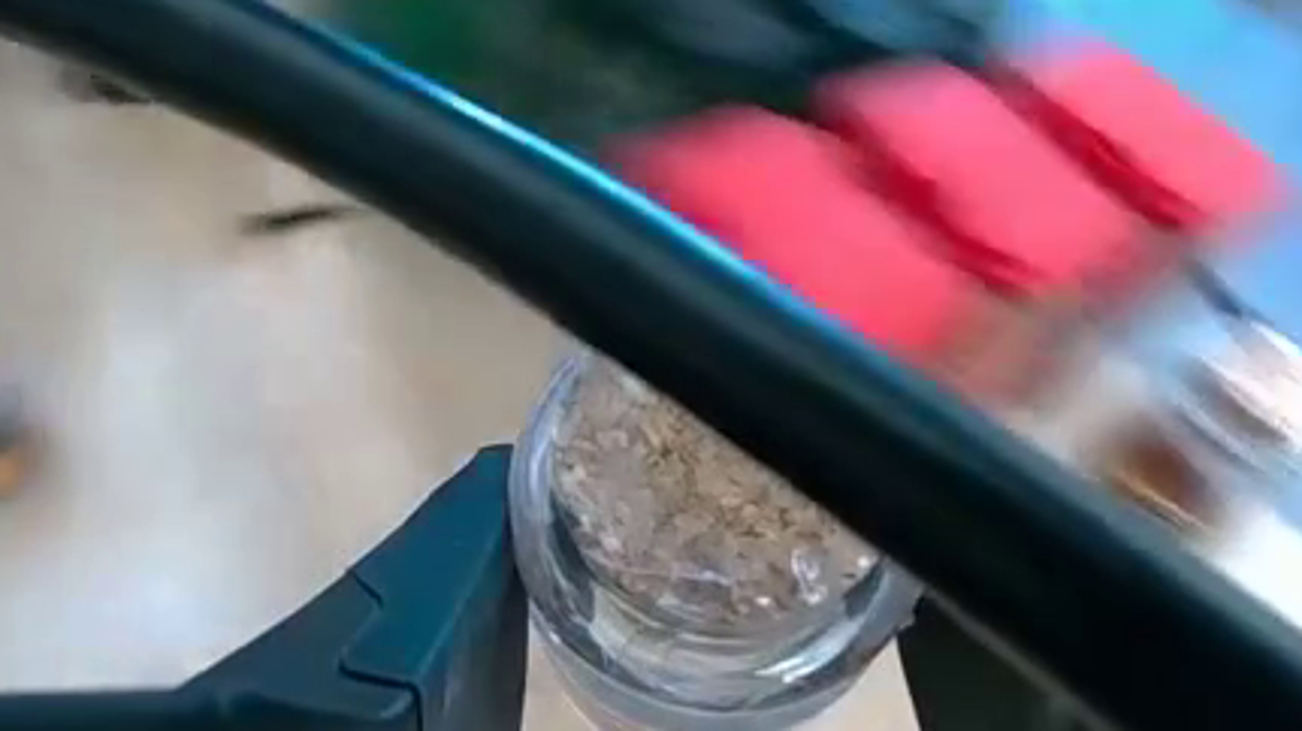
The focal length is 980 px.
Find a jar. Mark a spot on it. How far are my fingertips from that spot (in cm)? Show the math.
Where the fingertips would meet: at (707, 490), depth ≈ 10.9 cm
Jar: at (723, 608), depth ≈ 9.0 cm
Forward = object depth − fingertip depth = 9.0 − 10.9 = -1.9 cm
Right of the fingertips ≈ 0.0 cm
Down from the fingertips ≈ 0.8 cm
Total distance = √(forward² + right² + down²) = √((-1.9)² + 0.0² + 0.8²) = 2.1 cm
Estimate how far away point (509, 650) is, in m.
0.089
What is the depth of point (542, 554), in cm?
9.2
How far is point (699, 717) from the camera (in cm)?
9.1
